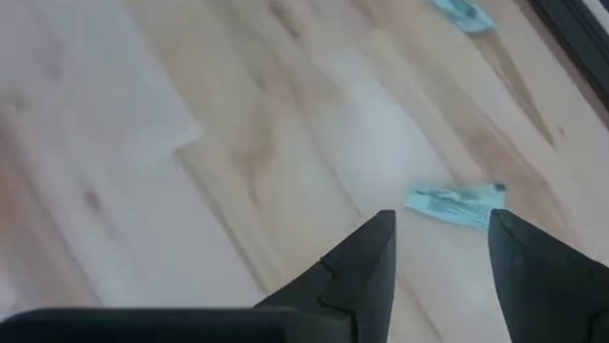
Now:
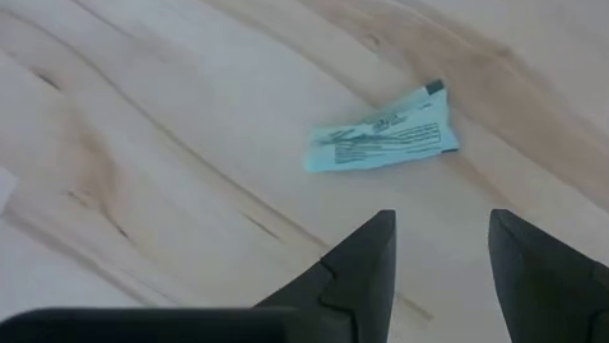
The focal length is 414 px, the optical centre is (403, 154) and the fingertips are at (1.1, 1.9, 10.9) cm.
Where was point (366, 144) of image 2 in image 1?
[450, 204]
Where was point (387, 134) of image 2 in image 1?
[466, 203]
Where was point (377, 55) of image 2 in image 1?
[470, 154]
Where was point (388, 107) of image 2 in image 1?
[468, 188]
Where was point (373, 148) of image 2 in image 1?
[453, 208]
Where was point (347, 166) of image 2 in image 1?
[432, 213]
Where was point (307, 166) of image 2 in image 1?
[409, 202]
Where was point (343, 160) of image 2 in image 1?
[432, 208]
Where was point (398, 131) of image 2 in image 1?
[472, 204]
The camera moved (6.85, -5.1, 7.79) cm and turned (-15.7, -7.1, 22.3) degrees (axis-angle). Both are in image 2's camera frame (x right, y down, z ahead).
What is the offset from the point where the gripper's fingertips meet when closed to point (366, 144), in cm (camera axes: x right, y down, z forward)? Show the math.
Same point in image 1: (450, 204)
Lens distortion: small
Corrected for the turn = (450, 204) rotated by (15.7, 7.1, -22.3) degrees = (497, 60)
Disparity in x = 497 - 366 = 131 px
Pixels from centre = 497 - 403 = 94 px
Depth = (focal length * move right - pixels from centre * move ahead) / disparity = (414 * 6.85 - 94 * 7.79) / 131 = (2835.9 - 732.26) / 131 = 2103.64 / 131 = 16.1 cm
Right of the camera = (x - centre x) * depth / focal length = (366 - 403) * 16.1 / 414 = -1.4 cm
Down from the camera = (y - centre y) * depth / focal length = (144 - 154) * 16.1 / 414 = -0.4 cm
From the fingertips = (right, down, depth) - fingertips = (-1.4, -0.4, 16.1) - (1.1, 1.9, 10.9) = (-2.5, -2.3, 5.2) cm
Would closing now pinch that exact spot? no
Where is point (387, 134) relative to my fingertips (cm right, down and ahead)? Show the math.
Same point in image 1: (466, 203)
Lens distortion: small
Corrected for the turn = (466, 203) rotated by (15.7, 7.1, -22.3) degrees = (512, 52)
Disparity in x = 512 - 387 = 125 px
Pixels from centre = 512 - 403 = 109 px
Depth = (focal length * move right - pixels from centre * move ahead) / disparity = (414 * 6.85 - 109 * 7.79) / 125 = (2835.9 - 849.11) / 125 = 1986.79 / 125 = 15.9 cm
Right of the camera = (x - centre x) * depth / focal length = (387 - 403) * 15.9 / 414 = -0.6 cm
Down from the camera = (y - centre y) * depth / focal length = (134 - 154) * 15.9 / 414 = -0.8 cm
From the fingertips = (right, down, depth) - fingertips = (-0.6, -0.8, 15.9) - (1.1, 1.9, 10.9) = (-1.7, -2.7, 5.0) cm
Would closing now pinch that exact spot? no
